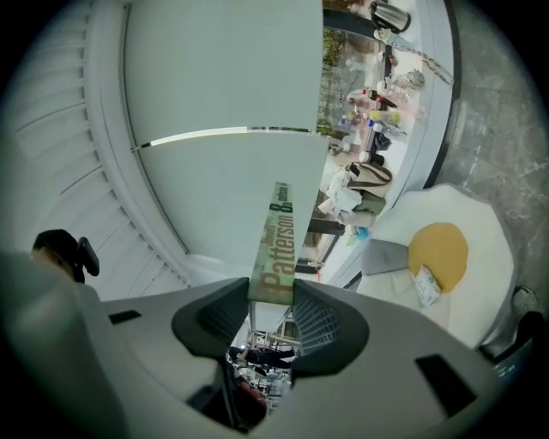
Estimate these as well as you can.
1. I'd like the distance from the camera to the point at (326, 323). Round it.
Roughly 0.06 meters.
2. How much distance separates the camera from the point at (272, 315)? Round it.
About 0.10 meters.
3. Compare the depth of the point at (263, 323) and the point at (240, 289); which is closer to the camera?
The nearer one is the point at (240, 289).
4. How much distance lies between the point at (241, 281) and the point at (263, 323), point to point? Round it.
That's roughly 0.06 meters.
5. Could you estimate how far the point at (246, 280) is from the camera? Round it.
Looks like 0.10 meters.
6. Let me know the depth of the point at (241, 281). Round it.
The point at (241, 281) sits about 0.10 meters away.
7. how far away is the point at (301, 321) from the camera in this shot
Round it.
That's 0.09 meters.
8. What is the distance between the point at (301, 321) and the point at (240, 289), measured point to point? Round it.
About 0.06 meters apart.
